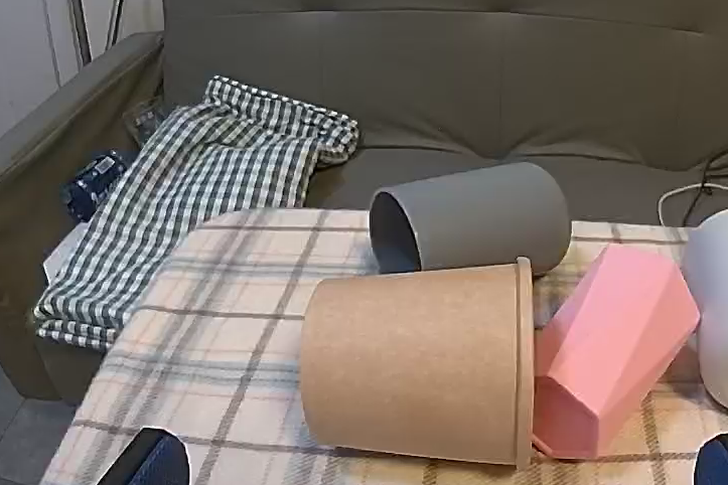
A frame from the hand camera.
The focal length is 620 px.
The brown paper cup near (420, 363) — how wide is it in reality in cm? Number only. 8.8
So which is further, the brown paper cup near (420, 363) or the pale grey cup near (503, 213)? pale grey cup
